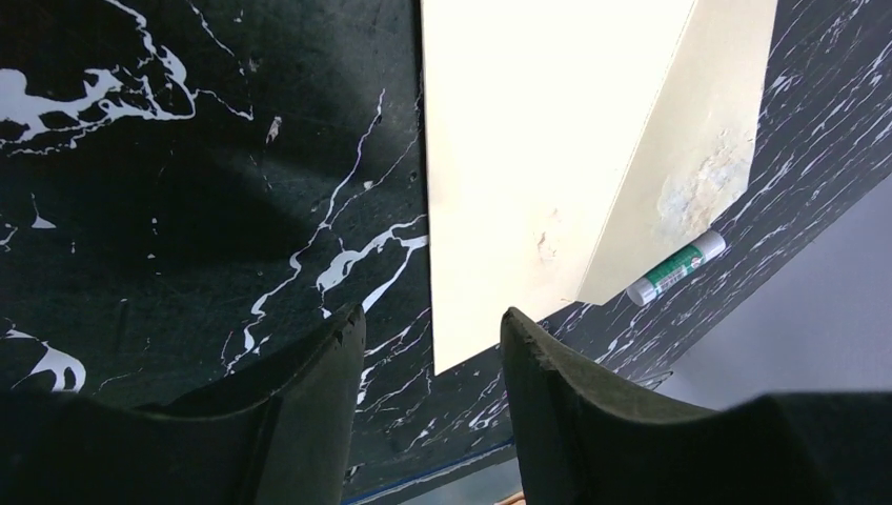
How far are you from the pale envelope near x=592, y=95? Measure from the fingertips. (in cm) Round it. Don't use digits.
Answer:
ten centimetres
